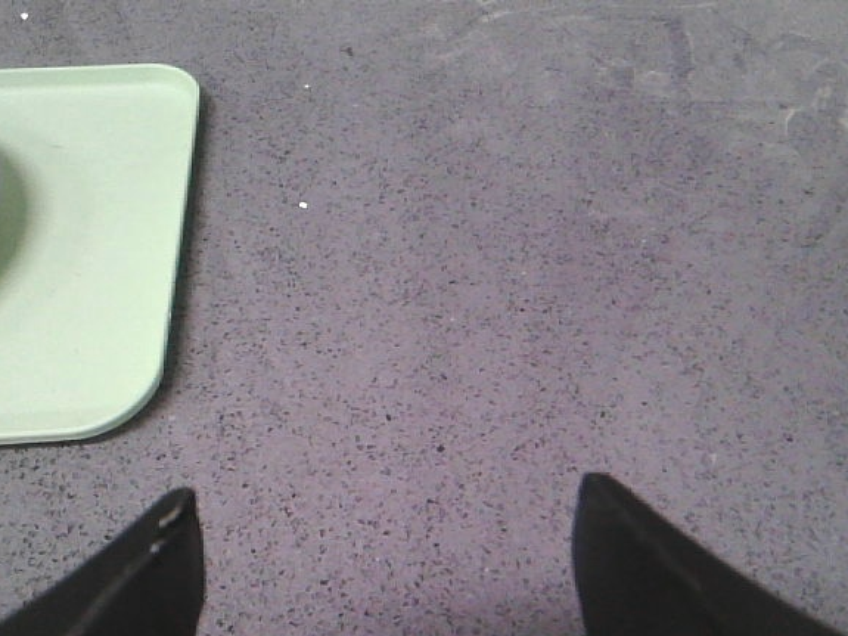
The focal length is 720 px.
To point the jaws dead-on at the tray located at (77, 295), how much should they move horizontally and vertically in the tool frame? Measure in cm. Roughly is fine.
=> You'd move 16 centimeters to the left and 4 centimeters down.
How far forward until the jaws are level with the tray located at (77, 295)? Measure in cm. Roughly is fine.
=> 24 centimeters from the fingertips.
